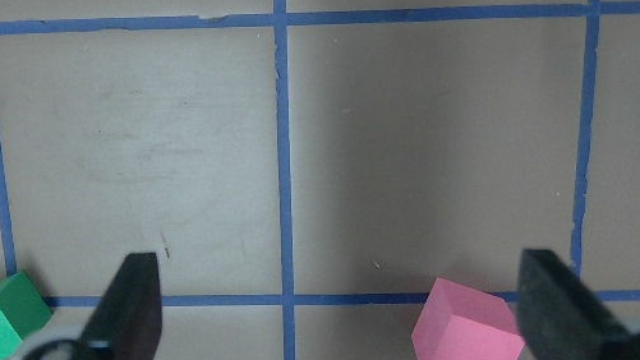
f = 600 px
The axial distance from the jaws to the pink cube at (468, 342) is 255 mm.
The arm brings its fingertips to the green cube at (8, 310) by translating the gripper 246 mm left, 178 mm down and 280 mm forward.
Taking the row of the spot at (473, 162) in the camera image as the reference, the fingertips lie below it.
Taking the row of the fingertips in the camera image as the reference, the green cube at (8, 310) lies below it.
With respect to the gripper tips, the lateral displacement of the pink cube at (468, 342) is 112 mm right.
